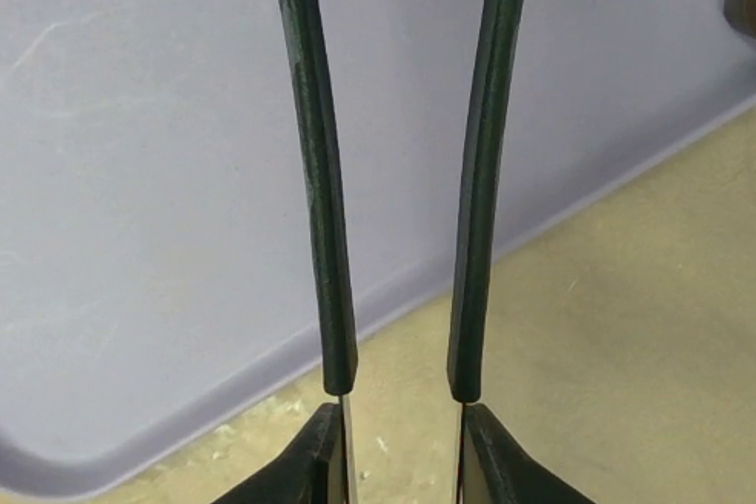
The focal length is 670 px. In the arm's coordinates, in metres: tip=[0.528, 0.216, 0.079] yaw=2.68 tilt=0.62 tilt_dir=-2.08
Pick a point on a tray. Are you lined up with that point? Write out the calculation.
Tray: pixel (26, 186)
Where the gripper would land, going straight down: (401, 344)
Error right in the picture: about -0.105 m
Error up in the picture: about 0.049 m
Picture right, in the arm's axes = (cos(yaw), sin(yaw)) = (cos(2.68), sin(2.68)) = (-0.895, 0.445)
Picture up, in the arm's axes = (-sin(yaw), cos(yaw)) = (-0.445, -0.895)
Move = error right * picture right + error up * picture up = -0.105 * (-0.895, 0.445) + 0.049 * (-0.445, -0.895) = (0.072, -0.091) m
Goal = tip + move = (0.528, 0.216) + (0.072, -0.091) = (0.600, 0.125) m
Distance to move = sqrt(0.072^2 + (-0.091)^2) = 0.116 m
Lined up (within 0.02 m)? 0.116 >= 0.02, so no
